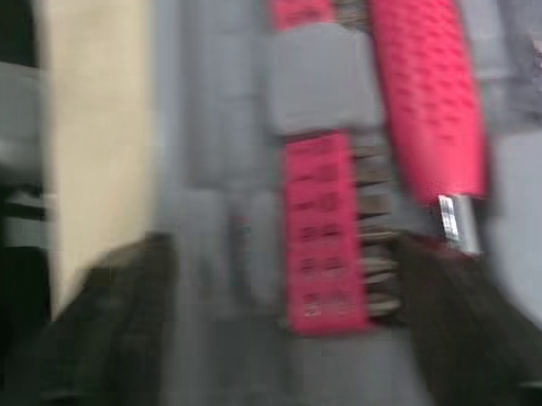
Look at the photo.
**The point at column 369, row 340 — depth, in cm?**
Roughly 9.7 centimeters

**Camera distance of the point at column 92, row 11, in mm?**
Roughly 154 millimeters

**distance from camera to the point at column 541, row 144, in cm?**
Roughly 10.7 centimeters

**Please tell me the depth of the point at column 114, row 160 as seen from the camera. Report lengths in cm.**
Roughly 13.8 centimeters

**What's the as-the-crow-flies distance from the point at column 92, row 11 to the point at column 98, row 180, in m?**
Roughly 0.066 meters

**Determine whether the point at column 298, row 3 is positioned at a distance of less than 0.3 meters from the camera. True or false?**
True

